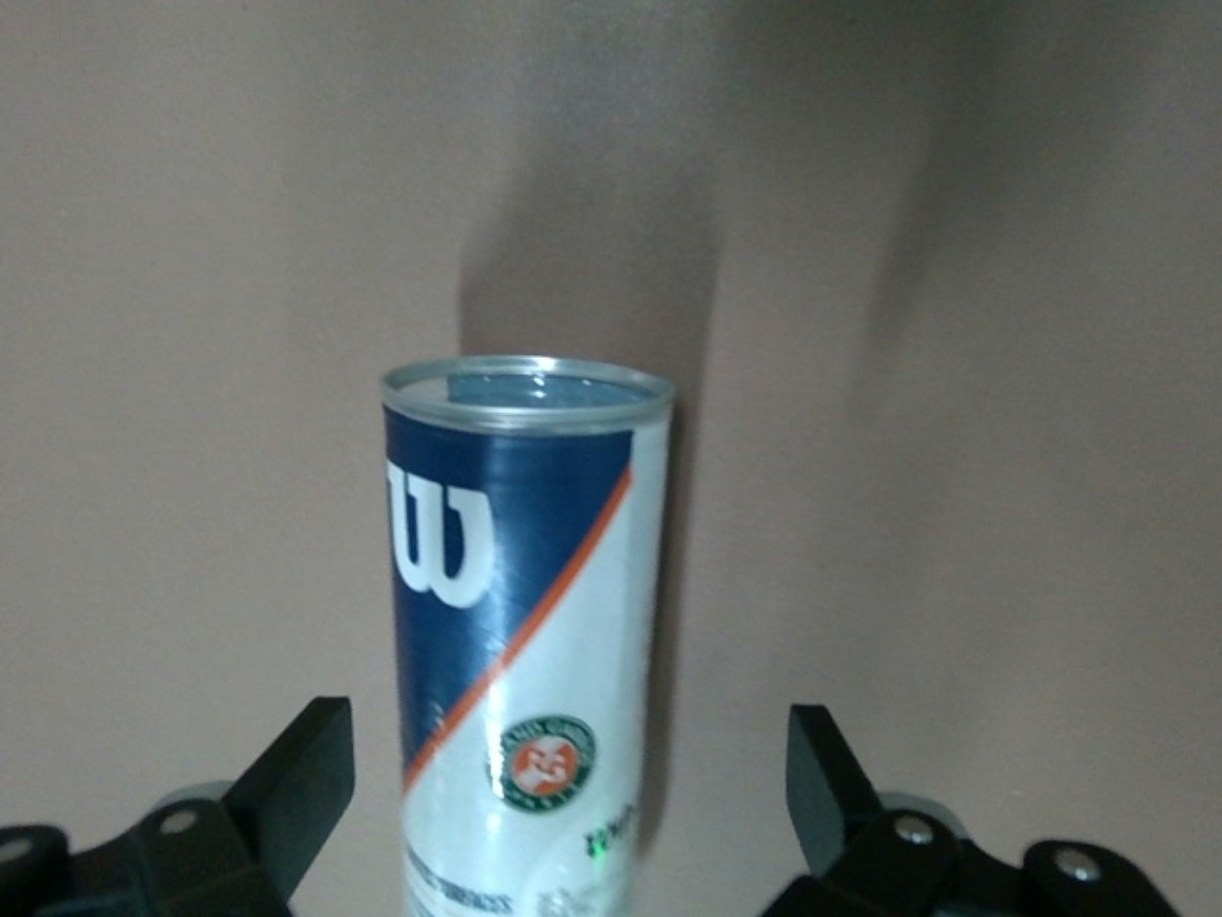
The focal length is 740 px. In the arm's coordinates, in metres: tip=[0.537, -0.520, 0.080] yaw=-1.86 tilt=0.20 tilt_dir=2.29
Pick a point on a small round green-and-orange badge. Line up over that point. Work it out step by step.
Small round green-and-orange badge: at (547, 765)
Spot straight below the gripper: (583, 698)
Error right in the picture ≈ -0.010 m
Error up in the picture ≈ -0.019 m
Picture right, in the arm's axes = (cos(yaw), sin(yaw)) = (cos(-1.86), sin(-1.86)) = (-0.285, -0.958)
Picture up, in the arm's axes = (-sin(yaw), cos(yaw)) = (0.958, -0.285)
Move = error right * picture right + error up * picture up = -0.010 * (-0.285, -0.958) + (-0.019) * (0.958, -0.285) = (-0.015, 0.015) m
New position = tip + move = (0.537, -0.520) + (-0.015, 0.015) = (0.522, -0.505) m
Length of the move = sqrt((-0.015)^2 + 0.015^2) = 0.021 m
Lined up already (within 0.02 m)? 0.021 >= 0.02, so no
